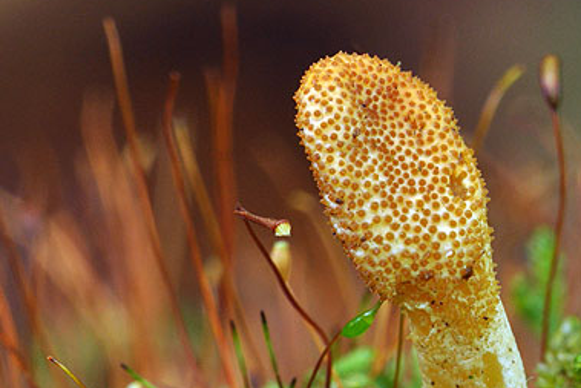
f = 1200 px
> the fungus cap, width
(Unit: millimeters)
7
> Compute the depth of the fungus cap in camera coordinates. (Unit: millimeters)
53
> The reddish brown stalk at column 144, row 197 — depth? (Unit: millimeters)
71
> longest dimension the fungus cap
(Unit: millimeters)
11
